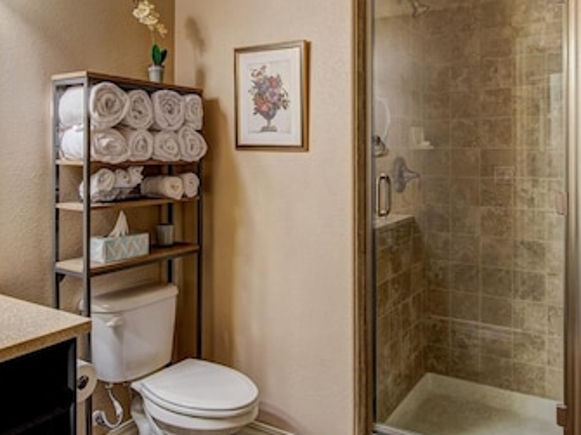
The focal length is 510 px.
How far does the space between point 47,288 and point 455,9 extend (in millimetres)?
2184

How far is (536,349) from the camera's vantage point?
2517mm

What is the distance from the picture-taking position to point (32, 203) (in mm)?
2044

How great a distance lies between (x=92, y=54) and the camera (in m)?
2.24

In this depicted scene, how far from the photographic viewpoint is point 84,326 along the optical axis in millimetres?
1611

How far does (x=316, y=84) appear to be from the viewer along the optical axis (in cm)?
226

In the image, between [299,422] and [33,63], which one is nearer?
[33,63]

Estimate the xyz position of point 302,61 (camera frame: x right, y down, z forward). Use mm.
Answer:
(53, -700, 2259)

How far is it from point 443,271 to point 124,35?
6.46ft

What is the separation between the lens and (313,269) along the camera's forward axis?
2345 millimetres

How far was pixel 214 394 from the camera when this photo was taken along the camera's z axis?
2.03 metres

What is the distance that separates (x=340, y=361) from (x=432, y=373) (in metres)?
0.72

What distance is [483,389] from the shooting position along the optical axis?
8.86 ft

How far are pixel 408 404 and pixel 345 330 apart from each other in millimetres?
592

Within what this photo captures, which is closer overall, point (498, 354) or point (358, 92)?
point (358, 92)

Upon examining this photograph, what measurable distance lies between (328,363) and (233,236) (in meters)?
0.75

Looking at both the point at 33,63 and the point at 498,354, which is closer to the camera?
the point at 33,63

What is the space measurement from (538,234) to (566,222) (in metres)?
0.43

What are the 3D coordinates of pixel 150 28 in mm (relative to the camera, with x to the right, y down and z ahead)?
(-698, -940, 2479)

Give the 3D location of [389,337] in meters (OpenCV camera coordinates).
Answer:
(0.47, 0.57, 2.53)

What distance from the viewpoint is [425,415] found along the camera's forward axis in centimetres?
251
